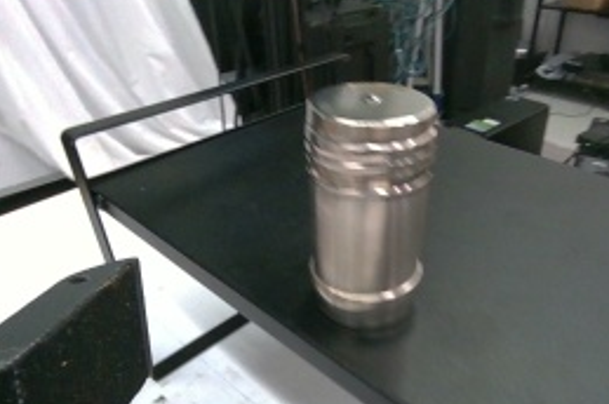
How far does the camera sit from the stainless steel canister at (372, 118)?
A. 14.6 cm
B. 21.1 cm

A

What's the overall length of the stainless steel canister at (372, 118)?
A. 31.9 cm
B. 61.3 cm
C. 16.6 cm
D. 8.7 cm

D

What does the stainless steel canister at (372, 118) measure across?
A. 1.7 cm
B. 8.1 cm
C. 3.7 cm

C

